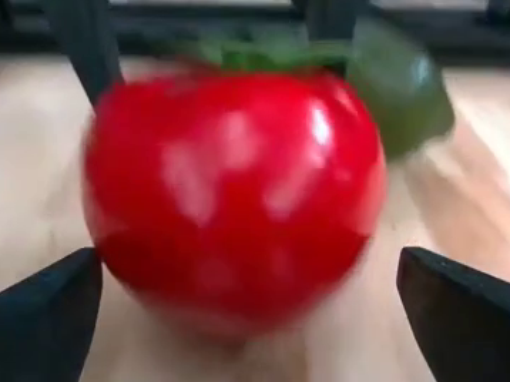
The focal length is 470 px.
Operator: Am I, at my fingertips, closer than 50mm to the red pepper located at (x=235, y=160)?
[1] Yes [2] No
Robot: [1] Yes
